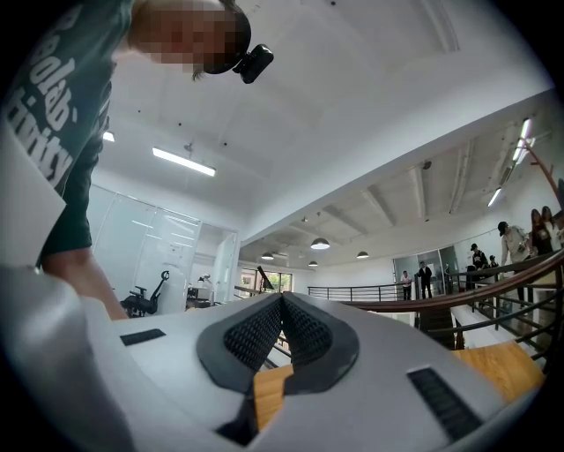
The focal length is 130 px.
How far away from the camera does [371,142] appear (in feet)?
3.701

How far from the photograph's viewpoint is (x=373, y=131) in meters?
1.131

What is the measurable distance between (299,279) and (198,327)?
5901 millimetres

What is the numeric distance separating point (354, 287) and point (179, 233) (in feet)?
19.087

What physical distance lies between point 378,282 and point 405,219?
7.935 feet

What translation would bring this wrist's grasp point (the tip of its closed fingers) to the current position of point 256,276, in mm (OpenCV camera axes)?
(-1083, 2119, 5156)

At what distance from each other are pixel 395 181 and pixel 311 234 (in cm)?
311.8

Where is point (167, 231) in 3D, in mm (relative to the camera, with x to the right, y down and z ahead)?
(-2607, 164, 2458)

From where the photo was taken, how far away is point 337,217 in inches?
148.38

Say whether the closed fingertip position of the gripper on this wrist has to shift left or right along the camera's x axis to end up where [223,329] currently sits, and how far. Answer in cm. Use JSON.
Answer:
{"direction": "left", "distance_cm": 2.3}

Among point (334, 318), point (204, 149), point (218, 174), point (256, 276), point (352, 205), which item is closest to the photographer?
point (334, 318)

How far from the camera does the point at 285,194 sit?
90.20 inches

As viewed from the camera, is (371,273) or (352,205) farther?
(371,273)

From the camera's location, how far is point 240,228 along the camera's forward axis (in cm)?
349.1

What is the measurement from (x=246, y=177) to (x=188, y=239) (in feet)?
6.760

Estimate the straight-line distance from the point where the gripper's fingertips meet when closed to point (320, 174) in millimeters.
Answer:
1798

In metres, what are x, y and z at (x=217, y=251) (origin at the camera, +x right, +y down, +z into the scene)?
(-1.957, 0.792, 3.678)

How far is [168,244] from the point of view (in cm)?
240.4

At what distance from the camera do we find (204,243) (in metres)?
3.369

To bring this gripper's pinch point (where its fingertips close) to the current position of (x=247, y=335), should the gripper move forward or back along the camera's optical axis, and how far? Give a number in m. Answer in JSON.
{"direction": "back", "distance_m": 0.043}

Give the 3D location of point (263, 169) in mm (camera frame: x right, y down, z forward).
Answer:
(-458, -1302, 3029)

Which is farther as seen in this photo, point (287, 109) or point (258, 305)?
point (287, 109)

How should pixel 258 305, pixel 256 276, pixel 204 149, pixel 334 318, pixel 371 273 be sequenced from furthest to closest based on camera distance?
pixel 256 276, pixel 371 273, pixel 204 149, pixel 258 305, pixel 334 318

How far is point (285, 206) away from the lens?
84.54 inches

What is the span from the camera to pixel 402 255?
3.598 metres

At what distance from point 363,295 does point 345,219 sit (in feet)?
9.516
